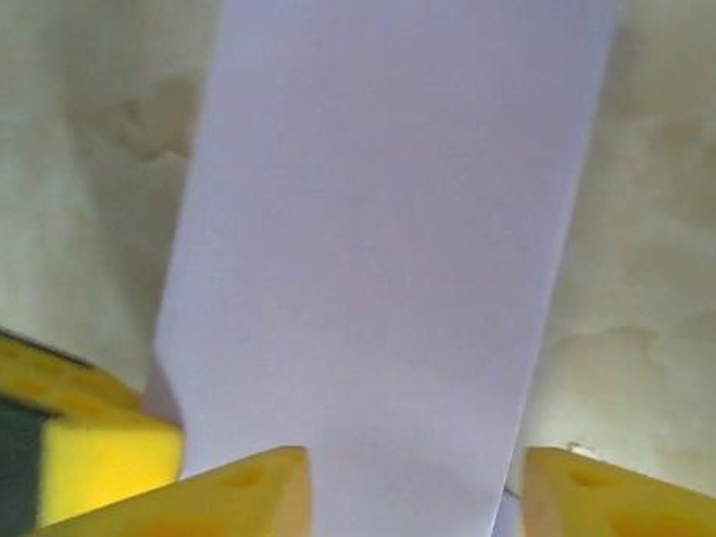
What's the depth to point x=47, y=355? Use cm. Digits only.

17.8

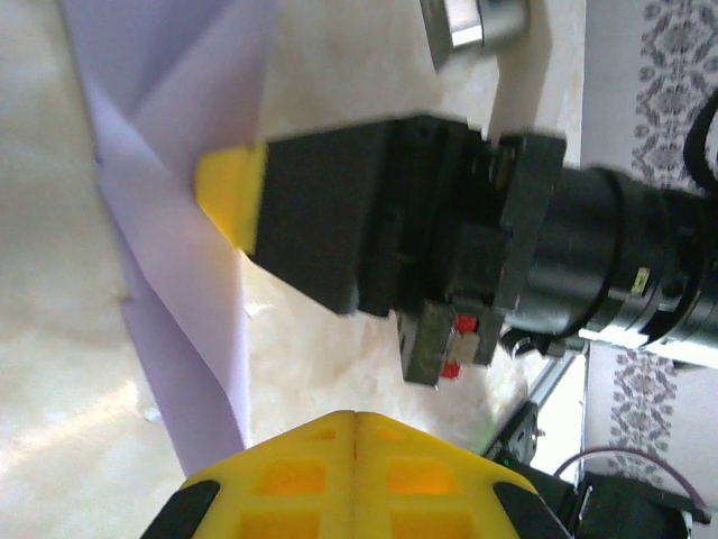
What's the depth to point x=229, y=302? Use cm. Digits only.

17.1

